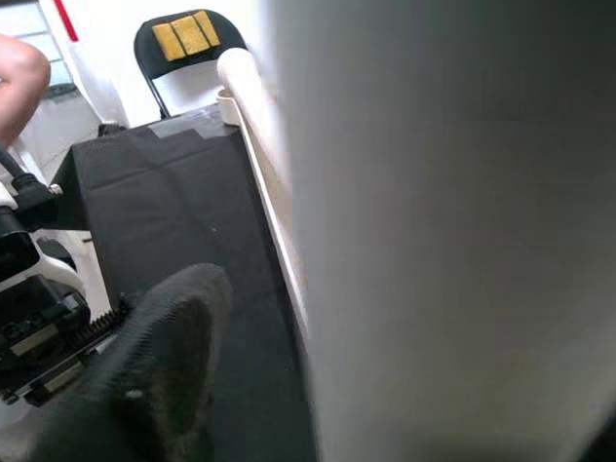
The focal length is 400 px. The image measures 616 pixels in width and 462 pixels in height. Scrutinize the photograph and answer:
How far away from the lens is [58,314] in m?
0.208

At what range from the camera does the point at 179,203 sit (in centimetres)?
40.7

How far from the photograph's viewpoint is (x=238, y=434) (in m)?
0.217

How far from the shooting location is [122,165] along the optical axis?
18.73 inches

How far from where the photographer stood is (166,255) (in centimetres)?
35.0

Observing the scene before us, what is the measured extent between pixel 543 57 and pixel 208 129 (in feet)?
1.650

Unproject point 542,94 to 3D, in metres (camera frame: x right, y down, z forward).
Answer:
(0.082, -0.048, 0.137)

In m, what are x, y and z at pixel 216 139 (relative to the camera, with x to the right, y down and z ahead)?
(-0.117, -0.117, 0.507)

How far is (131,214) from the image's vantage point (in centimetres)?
40.1

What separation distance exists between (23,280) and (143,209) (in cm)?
20.1

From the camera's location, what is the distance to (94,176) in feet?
1.505

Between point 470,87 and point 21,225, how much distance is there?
238mm

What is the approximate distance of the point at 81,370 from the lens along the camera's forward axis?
0.207 m

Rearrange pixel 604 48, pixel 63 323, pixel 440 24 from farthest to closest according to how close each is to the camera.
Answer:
pixel 63 323 → pixel 440 24 → pixel 604 48

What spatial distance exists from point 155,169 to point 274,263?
0.752ft

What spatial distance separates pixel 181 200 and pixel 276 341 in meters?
0.214

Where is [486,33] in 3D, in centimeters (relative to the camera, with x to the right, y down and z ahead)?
(5.5, -6.0, 11.9)

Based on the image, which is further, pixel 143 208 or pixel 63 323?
pixel 143 208

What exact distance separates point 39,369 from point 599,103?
0.265 metres

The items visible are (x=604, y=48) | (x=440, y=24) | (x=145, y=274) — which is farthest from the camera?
(x=145, y=274)

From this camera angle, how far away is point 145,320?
0.238ft

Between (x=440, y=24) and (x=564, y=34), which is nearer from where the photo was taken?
(x=564, y=34)

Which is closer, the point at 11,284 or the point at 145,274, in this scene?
the point at 11,284
